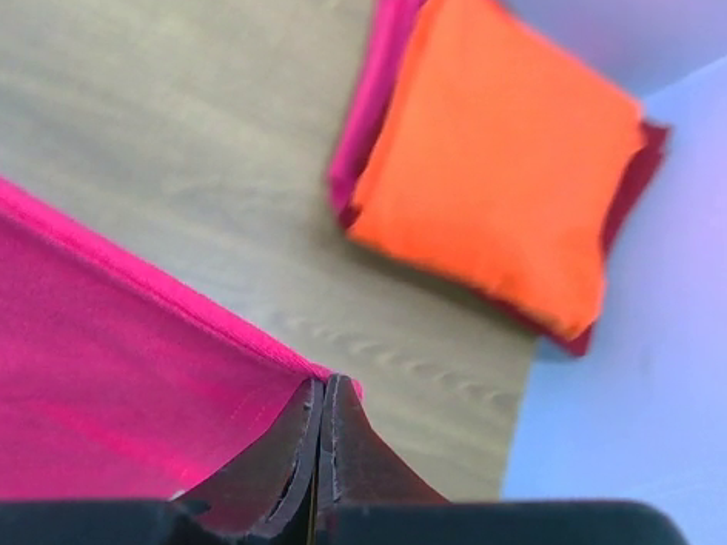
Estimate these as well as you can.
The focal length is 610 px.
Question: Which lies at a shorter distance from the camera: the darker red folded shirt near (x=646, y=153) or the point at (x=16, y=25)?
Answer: point at (x=16, y=25)

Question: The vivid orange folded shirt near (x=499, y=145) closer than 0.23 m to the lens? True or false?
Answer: false

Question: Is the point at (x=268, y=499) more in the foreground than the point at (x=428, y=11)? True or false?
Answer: true

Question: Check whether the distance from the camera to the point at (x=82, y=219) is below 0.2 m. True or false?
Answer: false

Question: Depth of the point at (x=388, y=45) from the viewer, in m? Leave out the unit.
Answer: 0.468

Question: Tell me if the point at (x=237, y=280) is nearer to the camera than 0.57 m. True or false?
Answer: true

